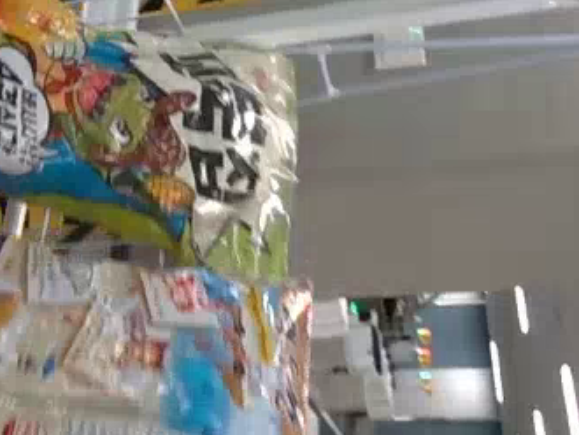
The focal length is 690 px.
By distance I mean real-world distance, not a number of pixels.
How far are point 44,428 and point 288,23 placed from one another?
11.26 inches

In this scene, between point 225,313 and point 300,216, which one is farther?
point 300,216

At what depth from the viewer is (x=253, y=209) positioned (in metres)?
0.34

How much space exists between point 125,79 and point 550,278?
1.92 meters

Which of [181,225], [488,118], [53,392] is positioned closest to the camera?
[53,392]

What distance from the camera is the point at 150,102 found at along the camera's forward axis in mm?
336

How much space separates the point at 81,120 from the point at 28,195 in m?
0.04

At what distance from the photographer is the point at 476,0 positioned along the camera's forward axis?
0.41 metres

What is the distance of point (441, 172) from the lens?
162.1cm

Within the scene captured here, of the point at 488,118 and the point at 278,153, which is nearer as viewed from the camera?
the point at 278,153

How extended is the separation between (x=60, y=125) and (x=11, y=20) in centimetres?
5.4

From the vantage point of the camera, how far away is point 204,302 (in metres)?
0.29

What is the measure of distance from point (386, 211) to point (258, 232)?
144.3 cm

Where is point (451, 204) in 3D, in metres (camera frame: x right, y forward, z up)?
(0.384, 1.729, 0.031)

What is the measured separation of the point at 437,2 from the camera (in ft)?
1.36

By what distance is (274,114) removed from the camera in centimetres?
38.2

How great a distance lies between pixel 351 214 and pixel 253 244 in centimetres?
145.1

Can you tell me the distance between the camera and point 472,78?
5.313 ft

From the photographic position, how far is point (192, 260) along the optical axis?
1.058 feet

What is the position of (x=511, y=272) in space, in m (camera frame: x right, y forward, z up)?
(0.615, 2.030, -0.157)

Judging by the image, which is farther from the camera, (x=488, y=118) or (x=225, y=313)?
(x=488, y=118)

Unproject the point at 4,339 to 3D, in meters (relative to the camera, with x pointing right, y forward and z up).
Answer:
(-0.107, 0.247, -0.046)

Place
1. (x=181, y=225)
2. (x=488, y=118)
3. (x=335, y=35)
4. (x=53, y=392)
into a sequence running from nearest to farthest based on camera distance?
(x=53, y=392)
(x=181, y=225)
(x=335, y=35)
(x=488, y=118)
